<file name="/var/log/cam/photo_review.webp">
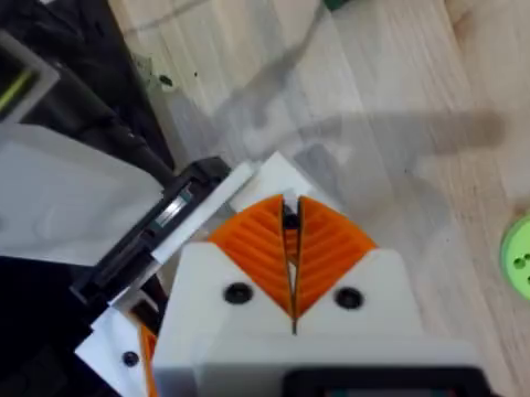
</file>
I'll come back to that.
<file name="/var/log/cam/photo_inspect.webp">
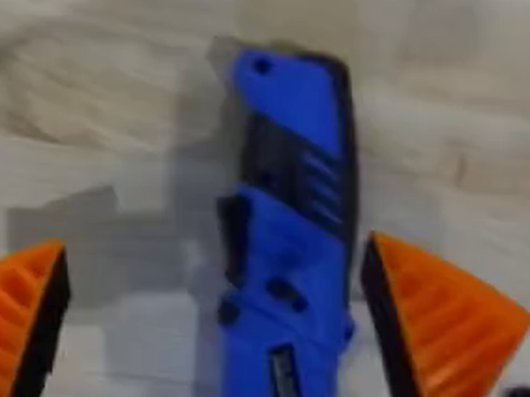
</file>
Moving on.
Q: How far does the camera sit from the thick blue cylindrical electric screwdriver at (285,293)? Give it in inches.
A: 10.0
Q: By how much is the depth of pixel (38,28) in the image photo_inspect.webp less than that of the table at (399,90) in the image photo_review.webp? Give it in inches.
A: 3.9
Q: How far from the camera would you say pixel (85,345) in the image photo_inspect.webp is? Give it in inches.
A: 10.9
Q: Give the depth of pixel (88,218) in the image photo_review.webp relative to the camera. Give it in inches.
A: 7.4
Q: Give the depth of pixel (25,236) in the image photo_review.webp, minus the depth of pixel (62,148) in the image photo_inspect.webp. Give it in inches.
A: -3.7
